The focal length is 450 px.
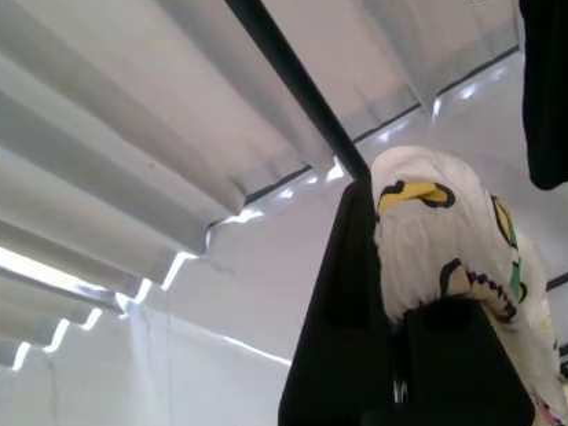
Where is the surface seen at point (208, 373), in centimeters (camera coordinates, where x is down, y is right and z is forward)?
(49.8, -22.8, 143.7)

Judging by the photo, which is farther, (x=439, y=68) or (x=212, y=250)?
(x=212, y=250)

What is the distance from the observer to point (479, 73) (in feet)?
4.60

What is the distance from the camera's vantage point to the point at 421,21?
4.145 feet

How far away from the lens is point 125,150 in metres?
1.34

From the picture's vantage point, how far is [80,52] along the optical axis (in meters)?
1.09

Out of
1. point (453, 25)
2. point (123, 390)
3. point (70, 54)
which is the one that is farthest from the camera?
point (123, 390)

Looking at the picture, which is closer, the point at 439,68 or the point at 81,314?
the point at 439,68

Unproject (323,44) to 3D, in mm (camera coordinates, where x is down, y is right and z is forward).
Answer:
(-466, 113, 1215)

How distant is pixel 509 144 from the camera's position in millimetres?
1243

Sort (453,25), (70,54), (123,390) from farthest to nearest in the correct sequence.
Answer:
(123,390) → (453,25) → (70,54)

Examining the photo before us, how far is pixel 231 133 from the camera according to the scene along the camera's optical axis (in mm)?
1414

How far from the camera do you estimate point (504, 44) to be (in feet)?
4.44

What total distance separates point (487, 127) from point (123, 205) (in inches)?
45.09

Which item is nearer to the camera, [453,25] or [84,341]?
[453,25]

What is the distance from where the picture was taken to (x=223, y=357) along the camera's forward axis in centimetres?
143.1

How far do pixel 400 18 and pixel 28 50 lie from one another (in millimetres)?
930

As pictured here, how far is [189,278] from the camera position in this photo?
1.66 metres

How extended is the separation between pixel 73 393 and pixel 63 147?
3.047 feet

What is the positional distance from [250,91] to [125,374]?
1.05 meters

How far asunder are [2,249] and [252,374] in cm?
81.2

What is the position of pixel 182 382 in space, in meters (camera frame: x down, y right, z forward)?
(0.536, -0.314, 1.469)

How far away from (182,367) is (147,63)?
93.9cm
